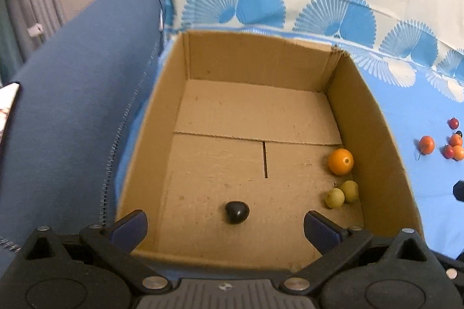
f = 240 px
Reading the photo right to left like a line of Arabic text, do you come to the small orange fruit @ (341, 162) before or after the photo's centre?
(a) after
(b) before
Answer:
(b)
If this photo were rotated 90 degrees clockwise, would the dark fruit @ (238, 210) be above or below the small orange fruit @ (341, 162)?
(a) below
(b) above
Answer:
(b)
